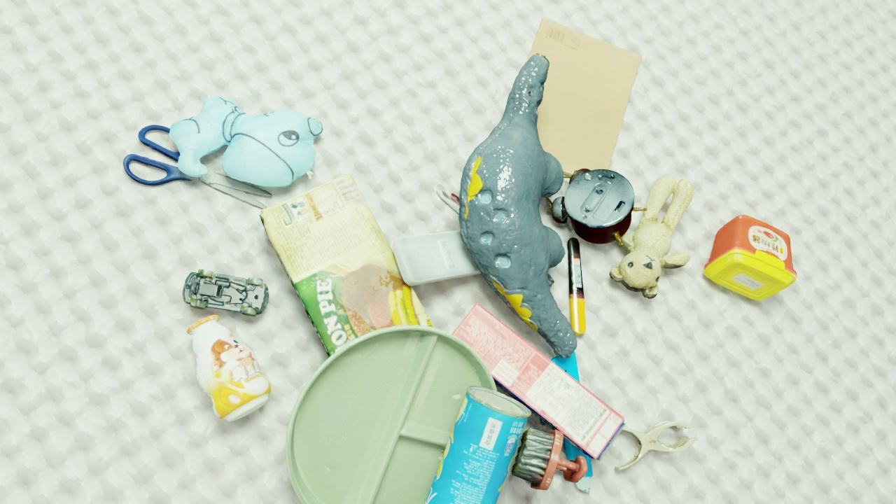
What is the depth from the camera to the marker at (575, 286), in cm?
79.3
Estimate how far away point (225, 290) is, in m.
0.69
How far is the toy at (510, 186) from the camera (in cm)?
73.7
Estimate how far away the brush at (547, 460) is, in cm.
66.7
